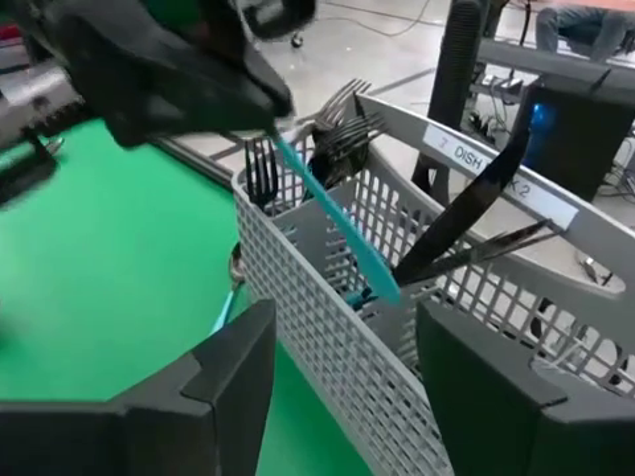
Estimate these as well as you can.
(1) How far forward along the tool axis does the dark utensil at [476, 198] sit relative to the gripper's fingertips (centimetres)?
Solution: About 12.5 centimetres.
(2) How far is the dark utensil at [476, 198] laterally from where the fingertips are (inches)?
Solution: 3.1 inches to the right or so.
